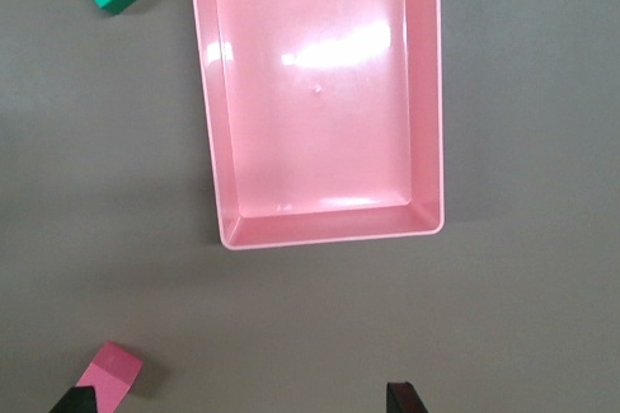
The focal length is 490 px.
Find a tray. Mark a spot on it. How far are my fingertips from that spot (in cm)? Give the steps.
Where the fingertips would meet: pixel (242, 390), depth ~ 16.4 cm
Tray: pixel (318, 12), depth ~ 56.6 cm
Forward = object depth - fingertip depth = 56.6 - 16.4 = 40.2 cm
Right of the fingertips ~ 6.1 cm
Down from the fingertips ~ -29.0 cm
Total distance = sqrt(forward**2 + right**2 + down**2) = sqrt(40.2**2 + 6.1**2 + (-29.0)**2) = 49.9 cm
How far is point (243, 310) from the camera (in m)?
0.67
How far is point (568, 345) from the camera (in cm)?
65.9
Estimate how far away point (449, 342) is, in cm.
66.4
